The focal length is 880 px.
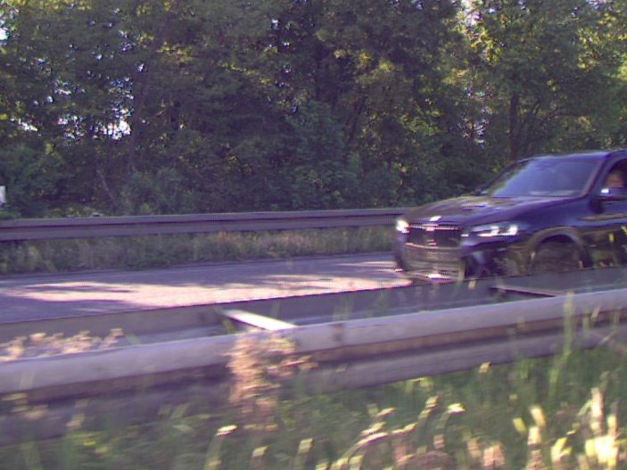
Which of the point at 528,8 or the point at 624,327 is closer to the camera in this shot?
the point at 624,327

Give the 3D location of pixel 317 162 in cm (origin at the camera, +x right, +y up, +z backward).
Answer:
(6, 160, -2033)

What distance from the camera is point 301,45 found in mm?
23417

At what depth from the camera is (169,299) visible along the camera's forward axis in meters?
9.75

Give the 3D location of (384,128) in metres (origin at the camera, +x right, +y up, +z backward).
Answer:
(1.80, 2.68, -23.17)

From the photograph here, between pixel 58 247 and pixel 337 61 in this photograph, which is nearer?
pixel 58 247

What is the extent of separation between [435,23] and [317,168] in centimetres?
530

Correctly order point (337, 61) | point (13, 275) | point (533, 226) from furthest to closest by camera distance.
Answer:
point (337, 61), point (13, 275), point (533, 226)

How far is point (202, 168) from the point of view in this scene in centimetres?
2330

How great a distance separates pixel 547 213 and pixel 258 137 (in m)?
12.3

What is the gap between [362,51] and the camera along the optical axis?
2171cm

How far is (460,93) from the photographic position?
63611mm

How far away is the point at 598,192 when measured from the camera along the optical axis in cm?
1051

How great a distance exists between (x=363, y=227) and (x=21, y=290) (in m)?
8.16

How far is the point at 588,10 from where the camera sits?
23456 mm

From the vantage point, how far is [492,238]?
1039cm

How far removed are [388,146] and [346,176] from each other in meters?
2.63

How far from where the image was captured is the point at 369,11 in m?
21.4

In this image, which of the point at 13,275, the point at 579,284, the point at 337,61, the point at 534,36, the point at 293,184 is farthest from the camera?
the point at 337,61

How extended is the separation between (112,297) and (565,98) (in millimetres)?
18839

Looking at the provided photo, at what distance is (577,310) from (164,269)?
8555 millimetres

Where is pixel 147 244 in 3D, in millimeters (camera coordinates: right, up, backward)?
(-2722, -157, -14175)

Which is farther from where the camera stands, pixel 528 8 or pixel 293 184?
pixel 528 8
